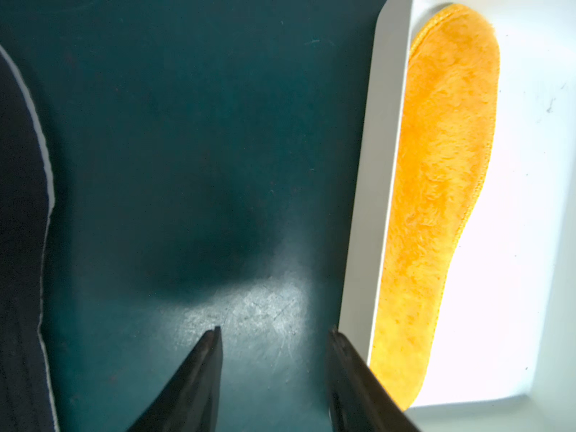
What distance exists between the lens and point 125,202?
11.6cm

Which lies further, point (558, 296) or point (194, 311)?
point (558, 296)

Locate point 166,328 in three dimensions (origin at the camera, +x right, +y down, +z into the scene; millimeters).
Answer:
(-66, 56, 127)

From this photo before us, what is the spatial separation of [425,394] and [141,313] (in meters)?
0.188

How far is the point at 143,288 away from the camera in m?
0.123

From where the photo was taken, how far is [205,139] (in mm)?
122

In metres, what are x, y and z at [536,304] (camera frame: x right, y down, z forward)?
(0.179, 0.060, 0.185)

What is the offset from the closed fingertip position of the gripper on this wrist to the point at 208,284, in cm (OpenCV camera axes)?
(-3.9, -1.4, 3.4)

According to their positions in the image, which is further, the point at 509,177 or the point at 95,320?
the point at 509,177

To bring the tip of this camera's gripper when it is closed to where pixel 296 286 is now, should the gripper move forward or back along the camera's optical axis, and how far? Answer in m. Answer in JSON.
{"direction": "forward", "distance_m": 0.046}

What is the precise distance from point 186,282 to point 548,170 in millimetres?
244

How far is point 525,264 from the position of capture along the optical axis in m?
0.178

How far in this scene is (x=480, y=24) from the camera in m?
0.129

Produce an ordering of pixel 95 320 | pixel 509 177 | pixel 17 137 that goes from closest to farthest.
pixel 17 137 → pixel 95 320 → pixel 509 177

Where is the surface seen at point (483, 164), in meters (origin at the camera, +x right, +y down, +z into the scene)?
(0.108, -0.027, 0.139)

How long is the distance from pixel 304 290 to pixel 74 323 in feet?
0.393

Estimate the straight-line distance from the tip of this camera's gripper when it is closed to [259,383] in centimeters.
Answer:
6.6

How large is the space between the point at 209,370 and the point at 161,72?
12.3 centimetres

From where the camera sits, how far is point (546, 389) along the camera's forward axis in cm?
18.9

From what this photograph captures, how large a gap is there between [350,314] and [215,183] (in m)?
0.098

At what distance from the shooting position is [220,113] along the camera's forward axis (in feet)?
0.400

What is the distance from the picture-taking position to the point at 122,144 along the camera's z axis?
0.370ft

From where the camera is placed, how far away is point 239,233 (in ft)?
0.430

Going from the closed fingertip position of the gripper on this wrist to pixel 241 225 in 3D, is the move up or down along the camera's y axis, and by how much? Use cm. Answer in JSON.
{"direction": "up", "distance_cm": 4.3}

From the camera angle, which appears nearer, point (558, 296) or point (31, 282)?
point (31, 282)

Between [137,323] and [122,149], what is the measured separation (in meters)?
0.084

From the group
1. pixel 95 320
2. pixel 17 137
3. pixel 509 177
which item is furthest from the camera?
pixel 509 177
